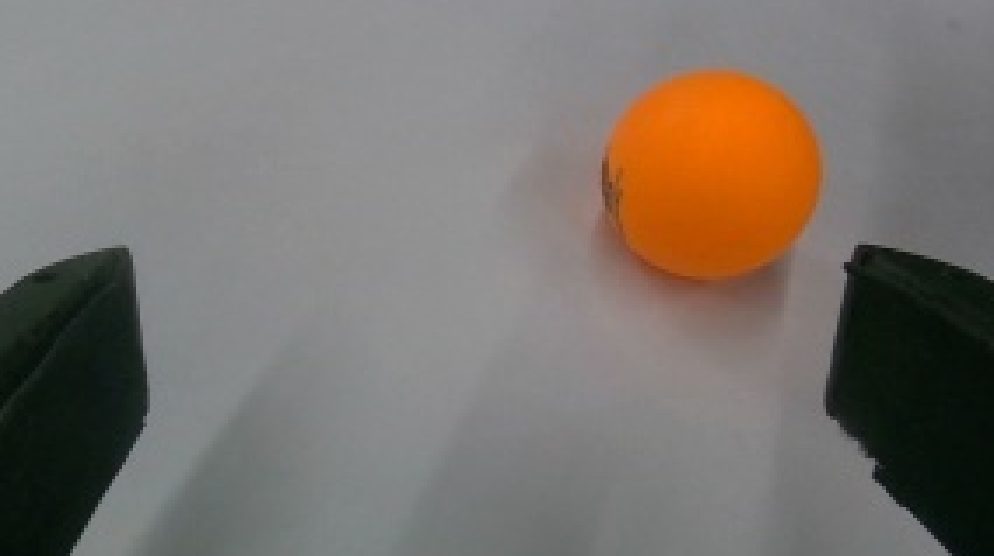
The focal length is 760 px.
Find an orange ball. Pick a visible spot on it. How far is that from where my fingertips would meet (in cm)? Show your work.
Where the fingertips would meet: pixel (471, 281), depth ≈ 11.4 cm
Orange ball: pixel (712, 169), depth ≈ 13.2 cm
Forward = object depth - fingertip depth = 13.2 - 11.4 = 1.8 cm
Right of the fingertips ≈ 4.4 cm
Down from the fingertips ≈ -1.8 cm
Total distance = √(forward² + right² + down²) = √(1.8² + 4.4² + (-1.8)²) = 5.1 cm
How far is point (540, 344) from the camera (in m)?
0.144
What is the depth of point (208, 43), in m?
0.191
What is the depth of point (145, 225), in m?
0.151
